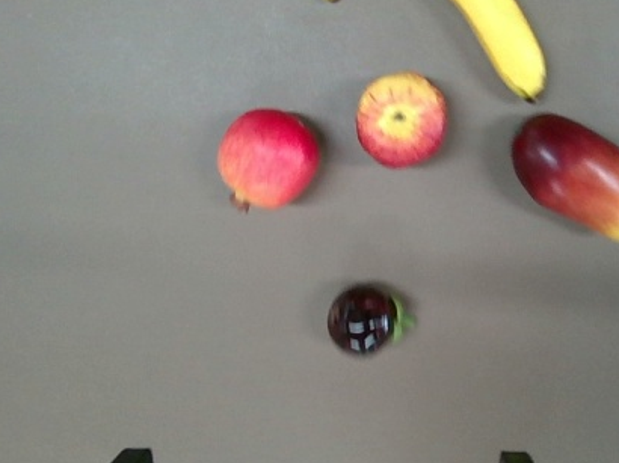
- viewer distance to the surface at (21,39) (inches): 21.6
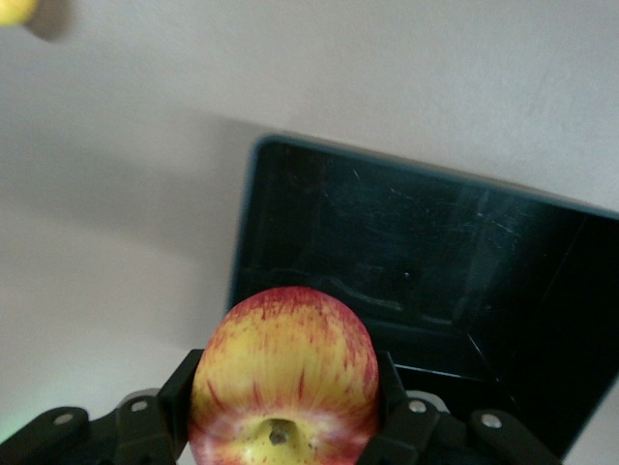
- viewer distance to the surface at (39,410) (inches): 17.1
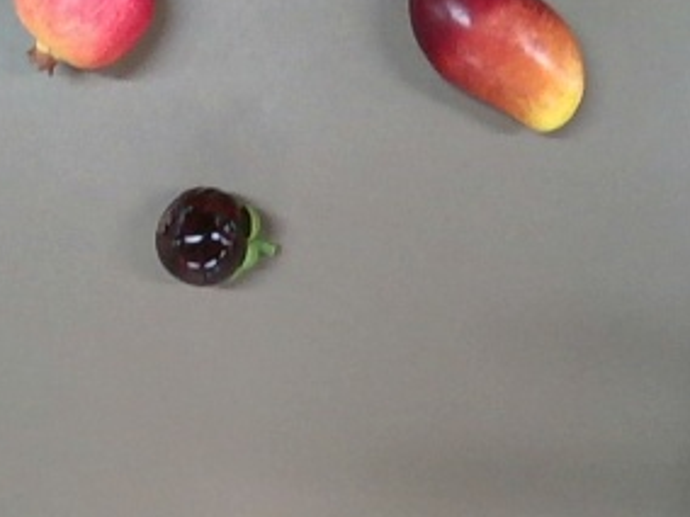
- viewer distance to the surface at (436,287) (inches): 24.7
